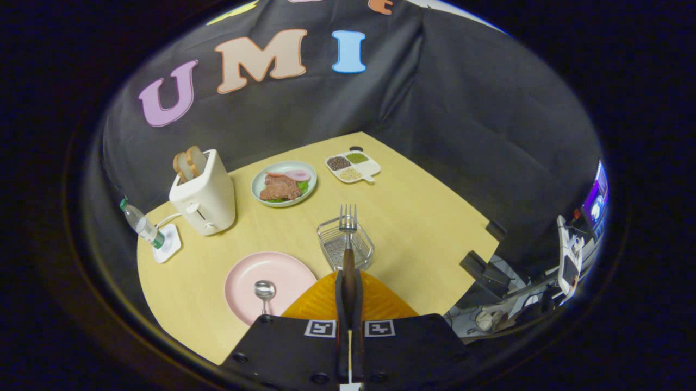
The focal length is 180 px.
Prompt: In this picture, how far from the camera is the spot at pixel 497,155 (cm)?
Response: Around 60.7 cm.

